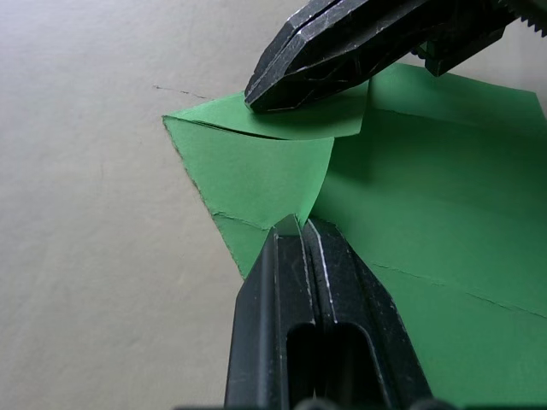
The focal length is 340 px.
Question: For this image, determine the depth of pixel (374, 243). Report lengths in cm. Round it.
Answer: Approx. 10 centimetres.

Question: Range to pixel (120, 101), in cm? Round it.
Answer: Approx. 14 centimetres.

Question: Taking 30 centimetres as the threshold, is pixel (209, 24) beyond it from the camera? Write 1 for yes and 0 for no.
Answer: 0

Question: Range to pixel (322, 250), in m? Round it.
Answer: Approx. 0.07 metres.

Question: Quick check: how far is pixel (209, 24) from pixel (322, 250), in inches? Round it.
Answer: Approx. 6 inches.

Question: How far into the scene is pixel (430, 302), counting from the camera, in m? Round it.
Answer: Approx. 0.09 metres.

